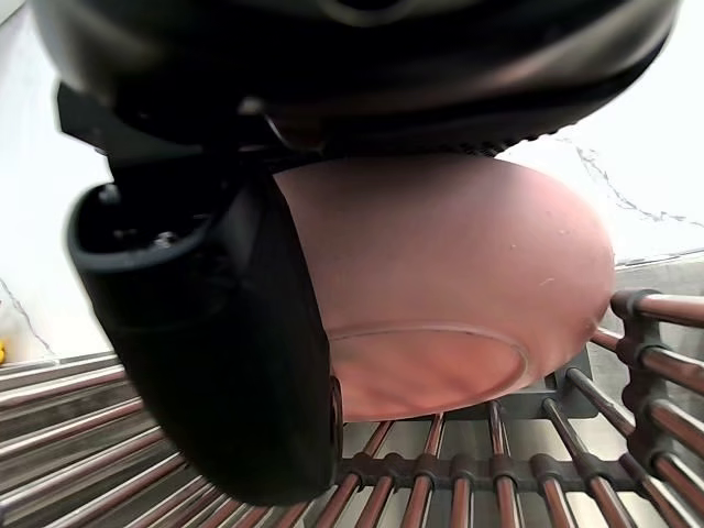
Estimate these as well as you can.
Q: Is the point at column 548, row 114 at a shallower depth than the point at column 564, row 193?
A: yes
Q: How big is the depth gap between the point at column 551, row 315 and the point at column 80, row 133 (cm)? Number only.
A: 4.0
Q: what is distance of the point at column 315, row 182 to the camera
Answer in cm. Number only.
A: 7.7
